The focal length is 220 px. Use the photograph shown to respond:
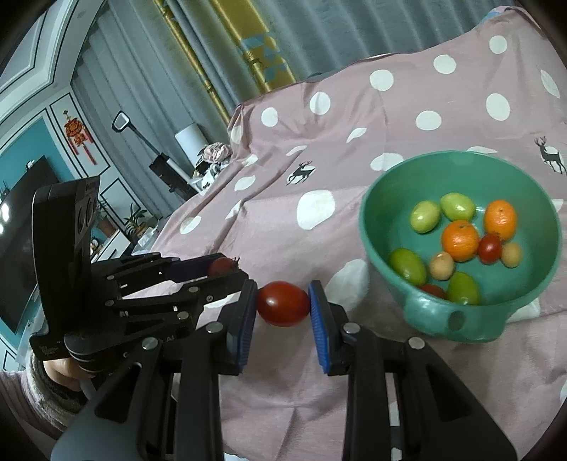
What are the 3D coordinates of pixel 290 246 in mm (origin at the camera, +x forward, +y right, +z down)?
(320, 8, 22)

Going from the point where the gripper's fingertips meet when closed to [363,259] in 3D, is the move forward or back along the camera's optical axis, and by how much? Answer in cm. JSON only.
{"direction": "forward", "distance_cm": 7.3}

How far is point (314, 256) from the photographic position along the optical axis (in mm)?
279

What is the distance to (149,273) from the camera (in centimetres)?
15.5

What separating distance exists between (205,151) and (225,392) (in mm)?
927

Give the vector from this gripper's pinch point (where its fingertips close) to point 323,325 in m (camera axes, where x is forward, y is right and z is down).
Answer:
(-0.048, 0.015, 0.001)

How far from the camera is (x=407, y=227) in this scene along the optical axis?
0.23 metres

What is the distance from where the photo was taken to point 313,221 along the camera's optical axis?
0.34 metres

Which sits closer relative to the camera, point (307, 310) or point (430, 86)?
point (307, 310)

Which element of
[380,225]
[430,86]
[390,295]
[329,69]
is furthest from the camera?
[329,69]

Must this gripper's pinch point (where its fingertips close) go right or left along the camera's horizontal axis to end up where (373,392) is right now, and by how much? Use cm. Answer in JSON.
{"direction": "right", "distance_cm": 2.4}

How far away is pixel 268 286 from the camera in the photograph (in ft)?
0.37

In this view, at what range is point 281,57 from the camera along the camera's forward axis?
85.6 cm

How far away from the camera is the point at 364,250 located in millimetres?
210

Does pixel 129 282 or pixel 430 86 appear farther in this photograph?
pixel 430 86

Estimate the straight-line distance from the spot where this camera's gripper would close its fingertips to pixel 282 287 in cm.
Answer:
2.0

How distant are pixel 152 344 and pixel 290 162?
22.05 inches

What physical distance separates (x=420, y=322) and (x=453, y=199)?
0.593 ft

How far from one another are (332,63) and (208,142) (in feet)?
3.05

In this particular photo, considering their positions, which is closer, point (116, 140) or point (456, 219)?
point (456, 219)

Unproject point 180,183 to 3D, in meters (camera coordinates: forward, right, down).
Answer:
(1.425, -0.761, -0.350)

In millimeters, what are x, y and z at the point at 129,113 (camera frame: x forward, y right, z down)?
(1287, -1322, -1009)

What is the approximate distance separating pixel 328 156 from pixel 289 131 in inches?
9.15

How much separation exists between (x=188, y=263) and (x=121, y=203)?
2571mm

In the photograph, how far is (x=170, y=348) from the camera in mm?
67

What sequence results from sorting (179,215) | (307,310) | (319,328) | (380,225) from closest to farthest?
(319,328) < (307,310) < (380,225) < (179,215)

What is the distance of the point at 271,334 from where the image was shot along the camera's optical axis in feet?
0.71
